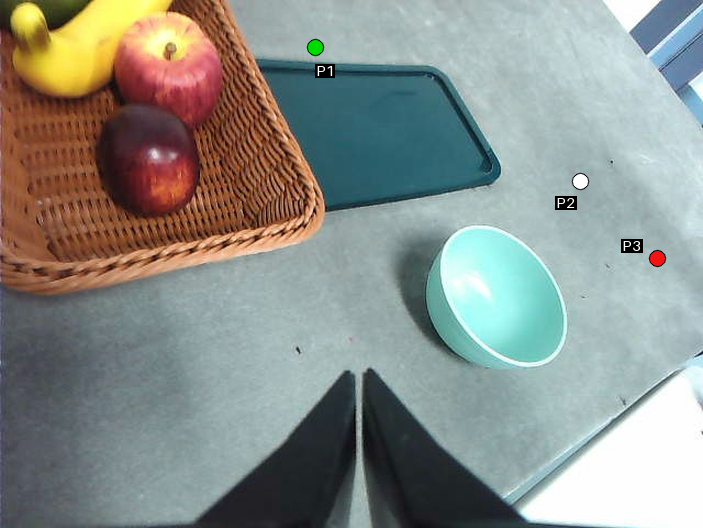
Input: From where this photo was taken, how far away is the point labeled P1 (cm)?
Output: about 51.7cm
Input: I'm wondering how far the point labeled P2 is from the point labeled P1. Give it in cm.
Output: about 36.1cm
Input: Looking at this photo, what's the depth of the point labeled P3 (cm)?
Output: about 62.2cm
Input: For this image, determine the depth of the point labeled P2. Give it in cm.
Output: about 62.8cm
